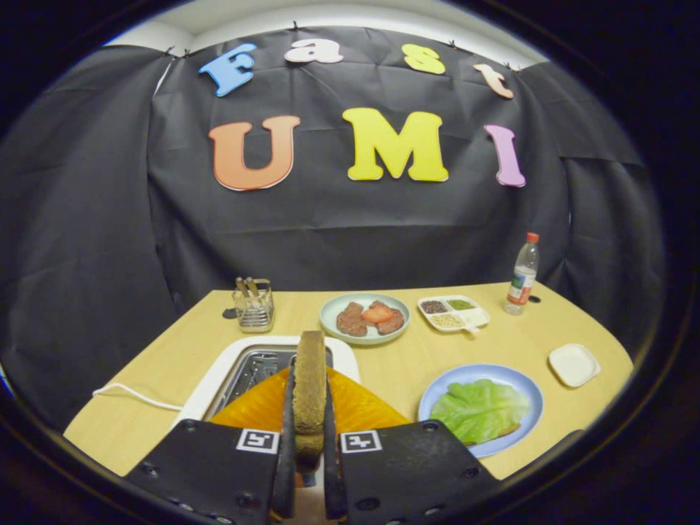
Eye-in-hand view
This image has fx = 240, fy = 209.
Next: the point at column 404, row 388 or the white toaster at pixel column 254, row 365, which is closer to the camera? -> white toaster at pixel column 254, row 365
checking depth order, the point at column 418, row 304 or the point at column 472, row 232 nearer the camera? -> point at column 418, row 304
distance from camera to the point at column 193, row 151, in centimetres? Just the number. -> 57.9
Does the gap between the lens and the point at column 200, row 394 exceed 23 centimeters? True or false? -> False.
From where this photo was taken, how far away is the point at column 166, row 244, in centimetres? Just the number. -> 63.6
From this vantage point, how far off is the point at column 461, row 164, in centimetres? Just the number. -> 71.4
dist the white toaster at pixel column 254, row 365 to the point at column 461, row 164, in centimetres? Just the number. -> 89.7
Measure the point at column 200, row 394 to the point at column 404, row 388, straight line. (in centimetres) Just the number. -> 29.7
